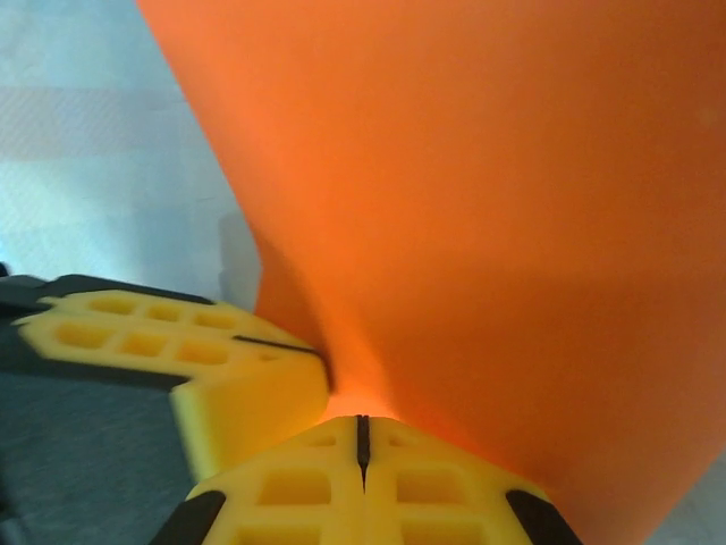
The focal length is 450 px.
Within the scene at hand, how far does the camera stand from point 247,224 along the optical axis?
0.389ft

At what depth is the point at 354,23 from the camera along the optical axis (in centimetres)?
8.2

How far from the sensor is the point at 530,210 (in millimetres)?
71

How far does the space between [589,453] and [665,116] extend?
0.05m

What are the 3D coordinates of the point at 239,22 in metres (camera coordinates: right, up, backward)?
(-0.027, 0.057, -0.101)

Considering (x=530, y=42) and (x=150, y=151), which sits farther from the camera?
(x=150, y=151)

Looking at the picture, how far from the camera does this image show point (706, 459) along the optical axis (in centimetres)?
6.5

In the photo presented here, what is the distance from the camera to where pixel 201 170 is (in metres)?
0.13

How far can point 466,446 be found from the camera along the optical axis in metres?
0.09

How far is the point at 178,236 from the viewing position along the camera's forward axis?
0.14 meters

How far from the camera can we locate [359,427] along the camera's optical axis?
0.08m

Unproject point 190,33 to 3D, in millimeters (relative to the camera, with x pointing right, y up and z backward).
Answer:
(-43, 61, -113)

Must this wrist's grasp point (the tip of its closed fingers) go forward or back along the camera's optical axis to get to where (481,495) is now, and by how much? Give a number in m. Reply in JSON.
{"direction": "back", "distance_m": 0.031}

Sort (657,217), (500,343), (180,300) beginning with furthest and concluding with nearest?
(180,300) → (500,343) → (657,217)

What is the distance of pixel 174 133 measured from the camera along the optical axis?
13.0 cm

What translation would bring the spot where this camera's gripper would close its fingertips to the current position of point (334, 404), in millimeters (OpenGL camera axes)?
(-8, 1, -23)

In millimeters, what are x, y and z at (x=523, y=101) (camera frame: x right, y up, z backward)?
(25, 26, -68)

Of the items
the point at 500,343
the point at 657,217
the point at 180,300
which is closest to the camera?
the point at 657,217

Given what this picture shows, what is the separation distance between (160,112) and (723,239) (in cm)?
13.6

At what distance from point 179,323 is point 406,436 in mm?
62

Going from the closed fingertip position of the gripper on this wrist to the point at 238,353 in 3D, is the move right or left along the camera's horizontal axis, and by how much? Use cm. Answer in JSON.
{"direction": "left", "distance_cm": 2.8}

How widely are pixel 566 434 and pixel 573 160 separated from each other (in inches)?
1.83

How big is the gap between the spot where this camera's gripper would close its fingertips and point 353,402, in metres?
0.02

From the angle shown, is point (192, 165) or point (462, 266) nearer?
point (462, 266)

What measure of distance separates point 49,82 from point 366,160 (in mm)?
161

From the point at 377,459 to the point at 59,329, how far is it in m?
0.07
